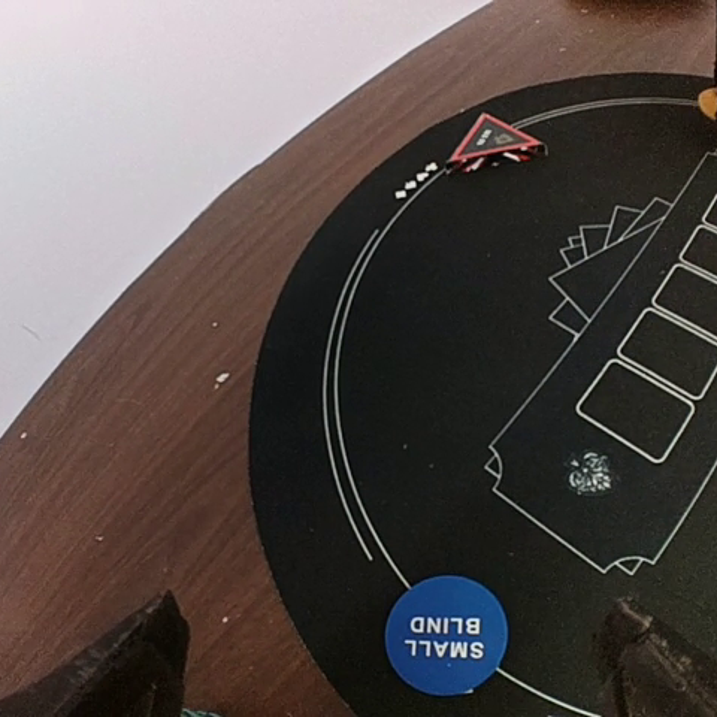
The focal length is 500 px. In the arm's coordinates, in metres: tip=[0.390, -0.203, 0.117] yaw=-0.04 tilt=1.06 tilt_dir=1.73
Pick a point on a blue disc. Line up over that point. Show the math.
Blue disc: at (447, 628)
Going straight down, the gripper lands at: (477, 652)
Gap right in the picture ≈ -0.011 m
Gap up in the picture ≈ 0.011 m
Picture right, in the arm's axes = (cos(yaw), sin(yaw)) = (cos(-0.04), sin(-0.04)) = (0.999, -0.040)
Picture up, in the arm's axes = (-sin(yaw), cos(yaw)) = (0.040, 0.999)
Move = gap right × picture right + gap up × picture up = -0.011 × (0.999, -0.040) + 0.011 × (0.040, 0.999) = (-0.011, 0.011) m
Goal = tip + move = (0.390, -0.203) + (-0.011, 0.011) = (0.379, -0.192) m
Length of the move = √((-0.011)² + 0.011²) = 0.016 m
Lined up to begin with (within 0.02 m)? 0.016 < 0.02, so yes
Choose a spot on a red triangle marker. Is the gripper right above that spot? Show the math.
Red triangle marker: at (493, 141)
Going straight down, the gripper lands at: (477, 652)
Gap right in the picture ≈ 0.045 m
Gap up in the picture ≈ 0.298 m
Picture right, in the arm's axes = (cos(yaw), sin(yaw)) = (cos(-0.04), sin(-0.04)) = (0.999, -0.040)
Picture up, in the arm's axes = (-sin(yaw), cos(yaw)) = (0.040, 0.999)
Move = gap right × picture right + gap up × picture up = 0.045 × (0.999, -0.040) + 0.298 × (0.040, 0.999) = (0.057, 0.296) m
Goal = tip + move = (0.390, -0.203) + (0.057, 0.296) = (0.447, 0.093) m
Length of the move = √(0.057² + 0.296²) = 0.301 m
Lined up (within 0.02 m)? 0.301 ≥ 0.02, so no
